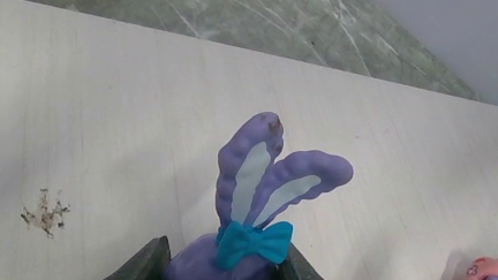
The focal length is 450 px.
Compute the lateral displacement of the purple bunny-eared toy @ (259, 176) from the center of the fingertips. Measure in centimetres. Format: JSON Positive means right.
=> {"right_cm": 1.1}
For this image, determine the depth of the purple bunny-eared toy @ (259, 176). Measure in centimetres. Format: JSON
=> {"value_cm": 11.1}
